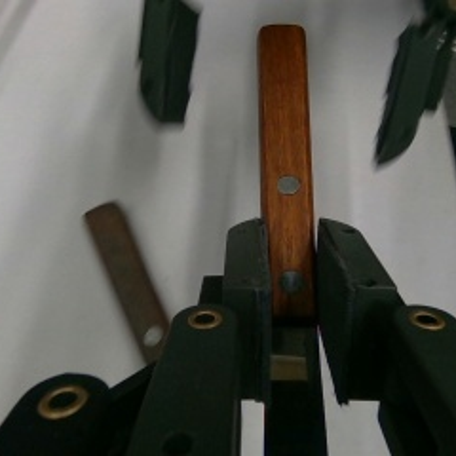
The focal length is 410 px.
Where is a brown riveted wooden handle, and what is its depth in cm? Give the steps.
Position in the image: (285, 206)
Edge pixels: (260, 173), (310, 172)
Span in pixels = sqrt((310 - 260)**2 + (173 - 172)**2) = 50 px
True span ~ 1.2 cm
Depth = focal length * true span / span in pixels = 410 * 1.2 / 50 = 9.8 cm
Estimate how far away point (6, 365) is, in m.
0.15
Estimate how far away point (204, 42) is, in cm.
23.3
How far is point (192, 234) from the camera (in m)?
0.18
